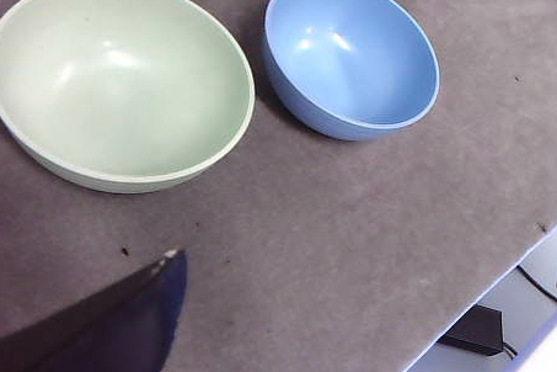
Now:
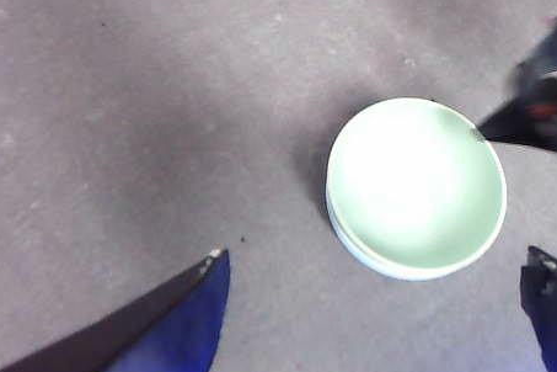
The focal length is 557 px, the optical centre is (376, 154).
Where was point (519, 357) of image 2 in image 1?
[447, 254]
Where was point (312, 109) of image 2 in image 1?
out of view
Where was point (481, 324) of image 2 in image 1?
[409, 216]
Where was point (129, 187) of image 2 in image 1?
out of view
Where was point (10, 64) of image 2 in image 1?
out of view
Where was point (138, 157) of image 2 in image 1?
out of view
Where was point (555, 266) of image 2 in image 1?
on the gripper
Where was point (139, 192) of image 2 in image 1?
out of view
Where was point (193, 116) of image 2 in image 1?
out of view
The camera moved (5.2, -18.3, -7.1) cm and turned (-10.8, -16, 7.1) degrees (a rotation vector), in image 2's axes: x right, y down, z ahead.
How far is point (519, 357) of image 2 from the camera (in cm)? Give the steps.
In image 1: (447, 254)
Lens distortion: small
With the camera's turn undone = (447, 254) rotated by (10.8, 16, -7.1) degrees = (619, 131)
Shift in y = 131 − 357 = -226 px
Pixels from centre = 131 − 154 = -23 px
Depth = (focal length × move down − pixels from centre × move ahead) / shift = (557 × (-18.3) − (-23) × (-7.1)) / (-226) = (-10193.1 − 163.3) / (-226) = -10356.4 / (-226) = 45.8 cm
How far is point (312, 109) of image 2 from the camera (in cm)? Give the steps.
In image 1: out of view, so can't triangulate
Depth by eye ≈ 51.6 cm
